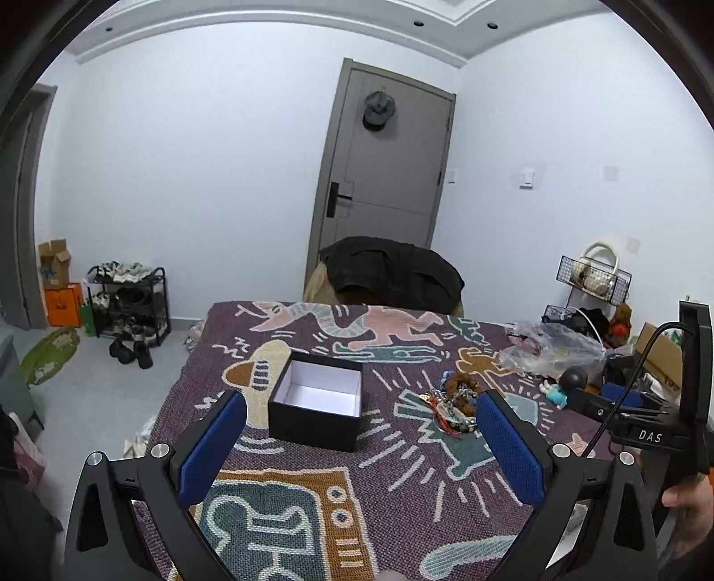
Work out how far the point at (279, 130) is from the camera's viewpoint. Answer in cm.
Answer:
Looking through the camera, the point at (279, 130) is about 140.9 cm away.
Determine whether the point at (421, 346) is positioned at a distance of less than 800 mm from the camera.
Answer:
yes
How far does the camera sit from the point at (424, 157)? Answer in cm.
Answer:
Looking through the camera, the point at (424, 157) is about 169.8 cm away.
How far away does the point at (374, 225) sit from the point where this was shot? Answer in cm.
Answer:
The distance from the camera to the point at (374, 225) is 181.6 cm.
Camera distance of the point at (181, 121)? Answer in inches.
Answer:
Along the camera's viewing axis, the point at (181, 121) is 46.3 in out.
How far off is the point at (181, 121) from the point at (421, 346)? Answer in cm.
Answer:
From the point at (421, 346) to the point at (181, 121) it is 191.5 cm.
